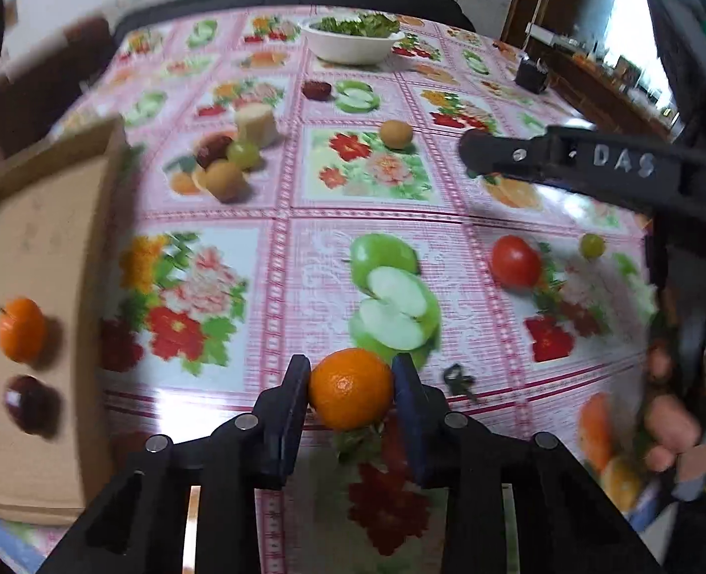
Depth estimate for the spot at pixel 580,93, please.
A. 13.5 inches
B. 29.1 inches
B.
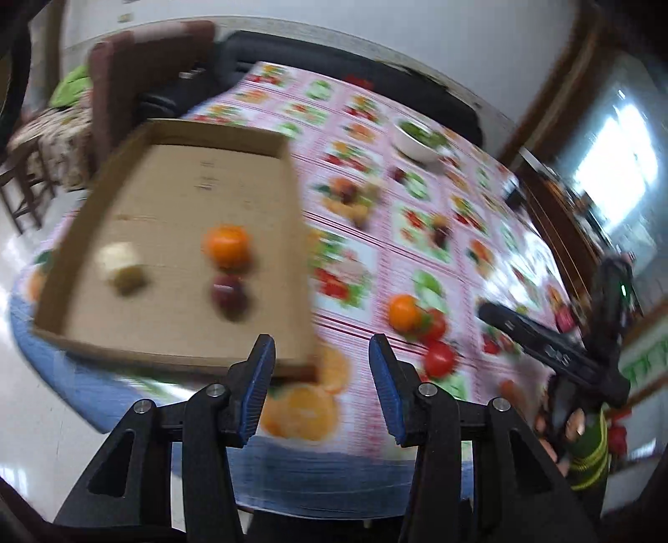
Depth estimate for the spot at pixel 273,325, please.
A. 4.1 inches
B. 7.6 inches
B.
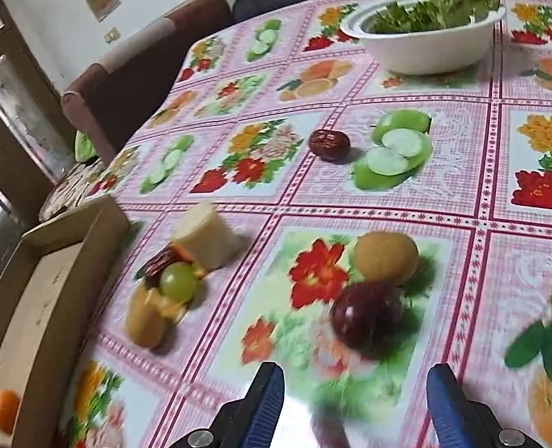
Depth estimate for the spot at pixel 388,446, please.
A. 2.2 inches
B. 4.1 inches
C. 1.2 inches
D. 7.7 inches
B.
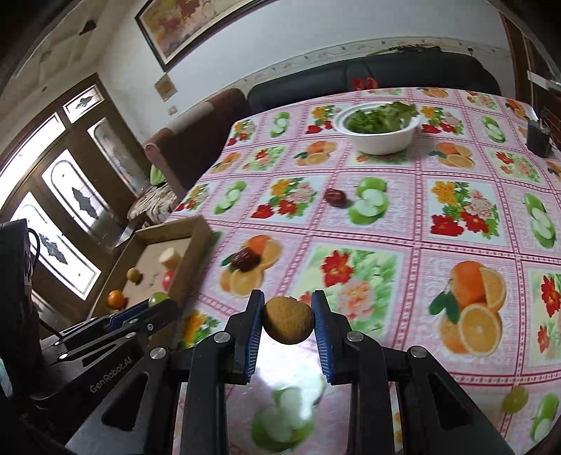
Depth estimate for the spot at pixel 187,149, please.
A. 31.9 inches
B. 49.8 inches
B.
